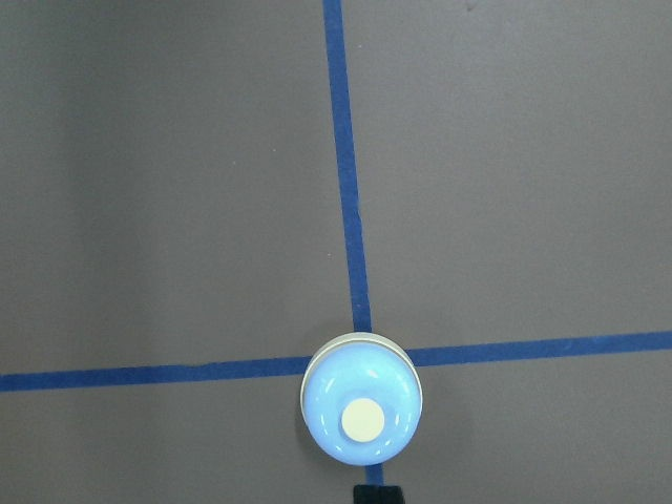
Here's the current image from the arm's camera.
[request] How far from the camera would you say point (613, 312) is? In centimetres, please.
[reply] Approximately 26.2 centimetres
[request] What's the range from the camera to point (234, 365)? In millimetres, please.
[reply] Approximately 272 millimetres
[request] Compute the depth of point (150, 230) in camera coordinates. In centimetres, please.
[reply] Approximately 27.3 centimetres
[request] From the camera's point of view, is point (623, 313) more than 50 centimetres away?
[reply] No
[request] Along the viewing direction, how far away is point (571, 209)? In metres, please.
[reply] Approximately 0.262 metres
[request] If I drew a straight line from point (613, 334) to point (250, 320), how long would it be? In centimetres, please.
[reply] Approximately 19.9 centimetres
